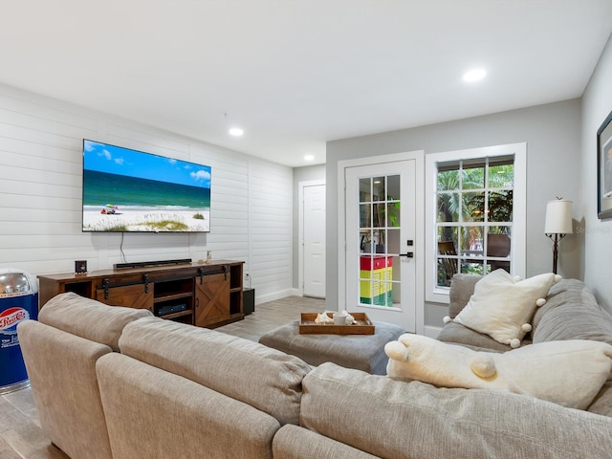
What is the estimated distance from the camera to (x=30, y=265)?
3027 mm

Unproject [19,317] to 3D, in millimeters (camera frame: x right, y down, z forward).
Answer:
(-2282, 705, 2623)

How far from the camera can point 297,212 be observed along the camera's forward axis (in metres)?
6.32

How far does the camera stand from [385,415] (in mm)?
746

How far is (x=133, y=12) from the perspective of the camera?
6.36 ft

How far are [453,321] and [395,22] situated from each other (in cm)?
219

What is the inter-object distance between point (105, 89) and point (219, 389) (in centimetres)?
306

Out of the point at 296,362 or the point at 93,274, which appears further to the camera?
the point at 93,274

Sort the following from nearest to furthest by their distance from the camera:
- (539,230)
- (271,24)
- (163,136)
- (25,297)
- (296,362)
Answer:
(296,362)
(271,24)
(25,297)
(539,230)
(163,136)

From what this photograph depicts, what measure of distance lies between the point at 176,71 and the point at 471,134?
9.90 ft

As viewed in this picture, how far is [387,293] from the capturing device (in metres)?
4.14

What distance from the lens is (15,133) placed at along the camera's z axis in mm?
2949

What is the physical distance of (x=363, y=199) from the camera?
4328mm

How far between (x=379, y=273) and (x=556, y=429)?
3.63m

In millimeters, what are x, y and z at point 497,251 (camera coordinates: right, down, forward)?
(2052, 230, 3523)

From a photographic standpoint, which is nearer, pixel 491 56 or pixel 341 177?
pixel 491 56

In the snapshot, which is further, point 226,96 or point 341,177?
point 341,177

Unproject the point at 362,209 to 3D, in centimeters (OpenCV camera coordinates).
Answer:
(75, -26, 432)

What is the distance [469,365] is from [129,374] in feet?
3.58

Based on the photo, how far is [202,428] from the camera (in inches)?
36.2

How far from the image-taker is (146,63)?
8.24ft

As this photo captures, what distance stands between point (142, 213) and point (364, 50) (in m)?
2.98

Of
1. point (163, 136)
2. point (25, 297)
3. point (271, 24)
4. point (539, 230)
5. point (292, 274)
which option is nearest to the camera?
point (271, 24)
